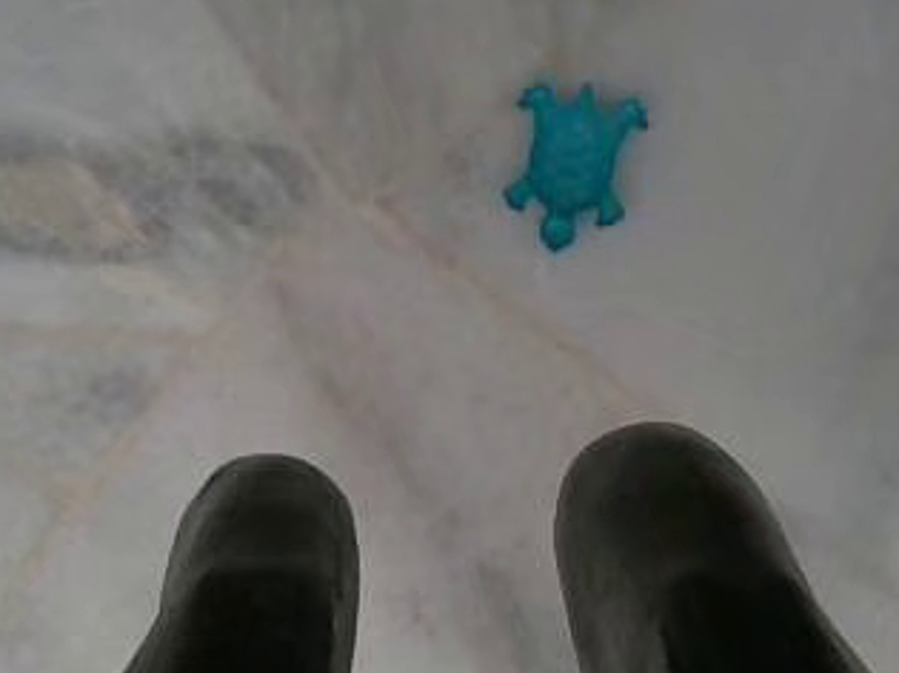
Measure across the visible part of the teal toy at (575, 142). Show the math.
Physical size: about 9.3 cm
Edge pixels: (547, 246), (591, 86)
Size in the image = sqrt((591 - 547)^2 + (246 - 86)^2) = 166 px
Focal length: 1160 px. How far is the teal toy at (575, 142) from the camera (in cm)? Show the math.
Depth = focal length * physical size / size in the image = 1160 * 9.3 / 166 = 65.0 cm
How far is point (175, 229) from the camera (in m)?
0.702
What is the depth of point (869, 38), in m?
0.649
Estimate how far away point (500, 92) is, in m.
0.675
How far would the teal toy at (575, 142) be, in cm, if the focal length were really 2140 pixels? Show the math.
Depth = focal length * physical size / size in the image = 2140 * 9.3 / 166 = 119.9 cm
